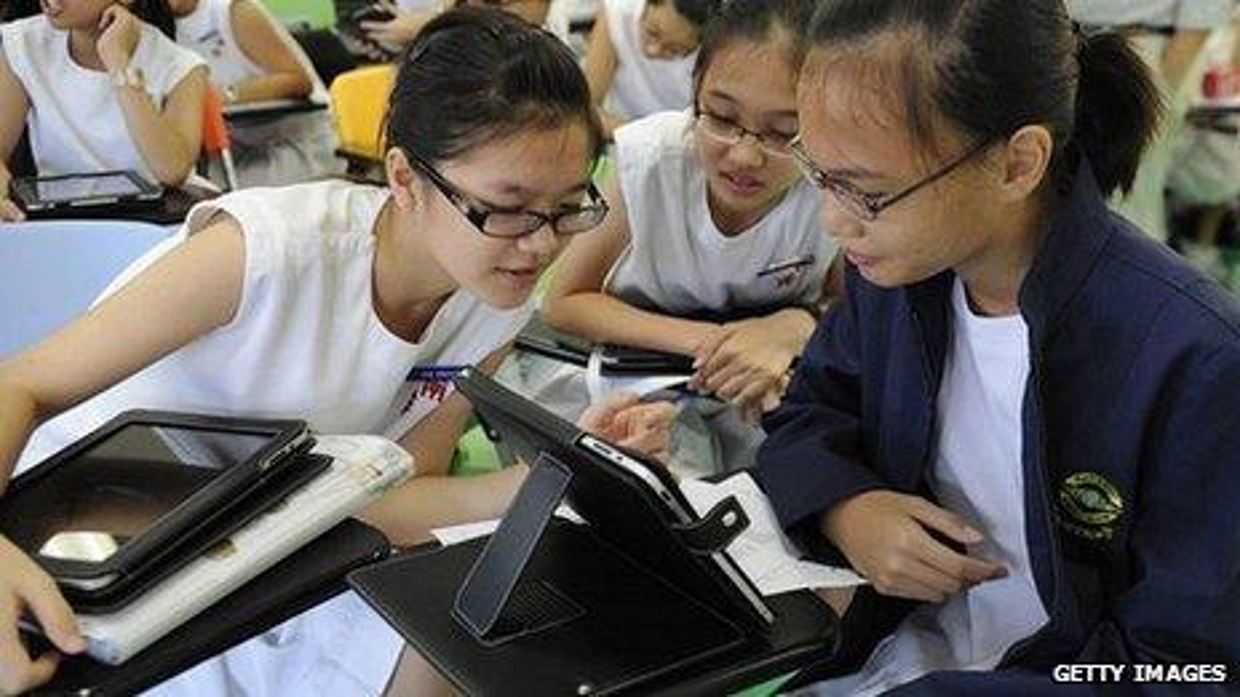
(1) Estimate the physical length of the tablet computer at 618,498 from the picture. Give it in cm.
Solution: 24.0 centimeters.
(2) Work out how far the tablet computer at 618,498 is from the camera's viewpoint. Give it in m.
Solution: 1.112 meters.
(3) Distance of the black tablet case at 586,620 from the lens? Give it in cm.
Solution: 113.9 centimeters.
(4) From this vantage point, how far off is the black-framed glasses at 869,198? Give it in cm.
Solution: 125.3 centimeters.
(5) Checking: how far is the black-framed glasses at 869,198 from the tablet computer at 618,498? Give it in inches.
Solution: 11.4 inches.
